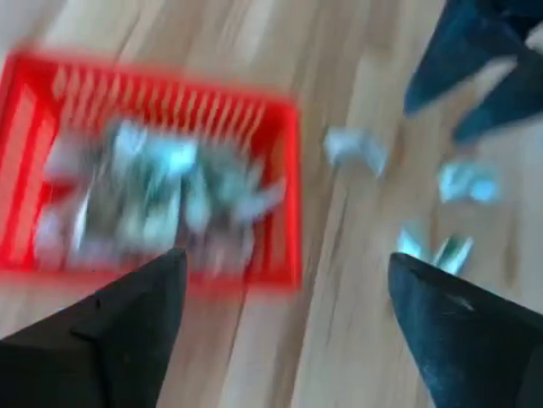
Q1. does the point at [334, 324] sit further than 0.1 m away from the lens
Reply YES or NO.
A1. YES.

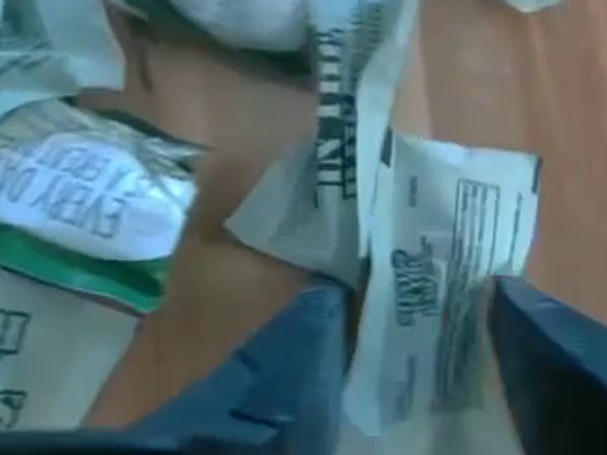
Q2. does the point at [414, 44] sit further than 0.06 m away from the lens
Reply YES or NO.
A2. YES.

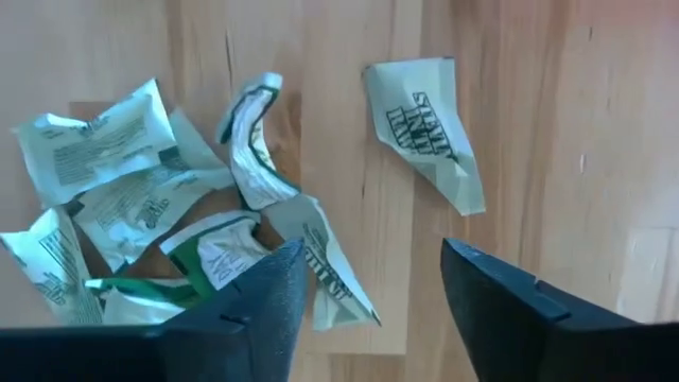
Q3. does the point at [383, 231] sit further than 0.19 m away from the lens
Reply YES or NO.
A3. NO.

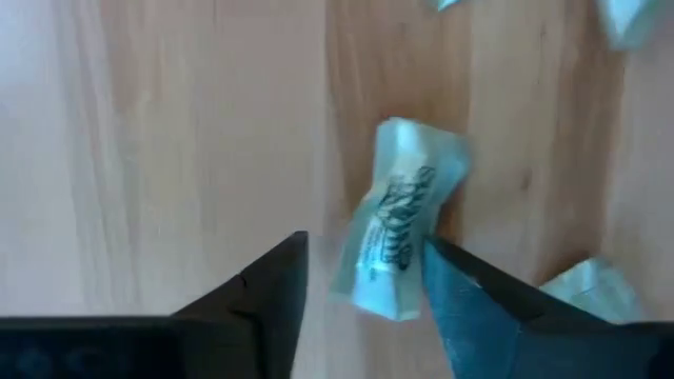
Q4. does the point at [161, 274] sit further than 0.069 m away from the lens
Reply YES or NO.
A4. YES.

